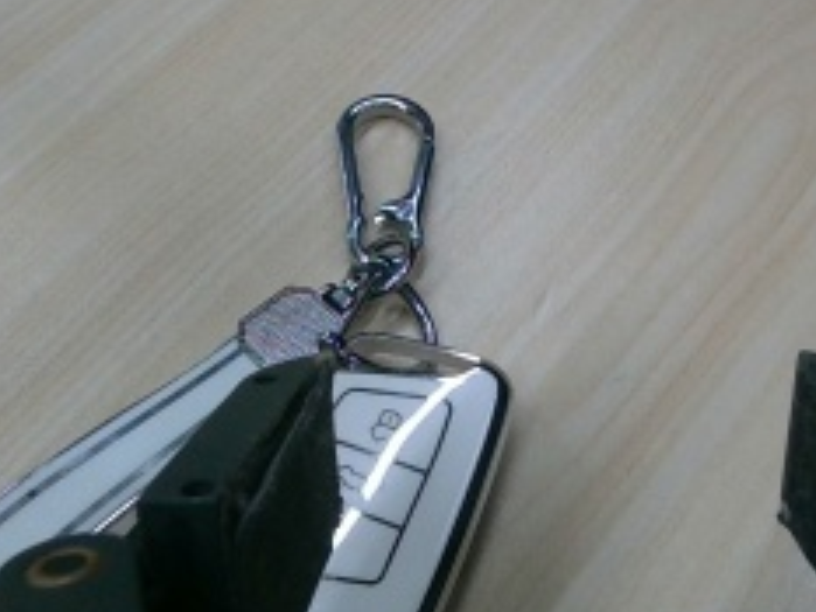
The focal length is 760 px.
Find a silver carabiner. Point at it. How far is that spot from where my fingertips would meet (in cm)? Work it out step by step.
Where the fingertips would meet: at (569, 400), depth ≈ 11.4 cm
Silver carabiner: at (383, 236), depth ≈ 16.4 cm
Ahead = object depth − fingertip depth = 16.4 − 11.4 = 5.0 cm
Right of the fingertips ≈ -3.6 cm
Down from the fingertips ≈ -3.2 cm
Total distance = √(ahead² + right² + down²) = √(5.0² + (-3.6)² + (-3.2)²) = 6.9 cm
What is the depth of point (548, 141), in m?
0.18
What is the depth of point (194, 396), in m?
0.14
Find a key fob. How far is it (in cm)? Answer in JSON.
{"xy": [418, 421], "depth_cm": 13.7}
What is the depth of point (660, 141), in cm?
18.0
